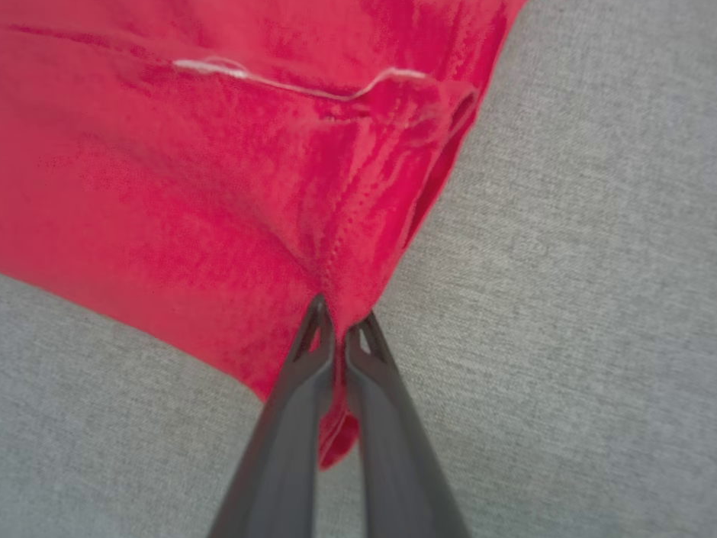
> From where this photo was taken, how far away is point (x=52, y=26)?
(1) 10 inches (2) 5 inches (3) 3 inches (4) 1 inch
(2)
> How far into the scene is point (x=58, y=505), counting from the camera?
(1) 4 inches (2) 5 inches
(2)
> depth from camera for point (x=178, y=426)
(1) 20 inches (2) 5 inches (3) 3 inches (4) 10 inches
(2)
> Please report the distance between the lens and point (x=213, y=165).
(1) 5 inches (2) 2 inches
(1)
